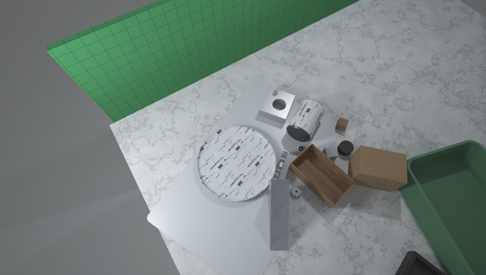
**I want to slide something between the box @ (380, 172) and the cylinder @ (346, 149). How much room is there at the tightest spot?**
6 mm.

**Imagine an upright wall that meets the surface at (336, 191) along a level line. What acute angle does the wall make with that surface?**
90°.

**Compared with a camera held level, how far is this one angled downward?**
65°.

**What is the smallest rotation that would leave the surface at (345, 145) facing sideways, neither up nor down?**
90°.

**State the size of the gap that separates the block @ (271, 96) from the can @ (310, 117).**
16 mm.

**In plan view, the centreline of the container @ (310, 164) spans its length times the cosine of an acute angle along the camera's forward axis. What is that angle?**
41°.

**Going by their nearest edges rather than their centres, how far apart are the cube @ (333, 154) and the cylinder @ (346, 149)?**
16 mm.

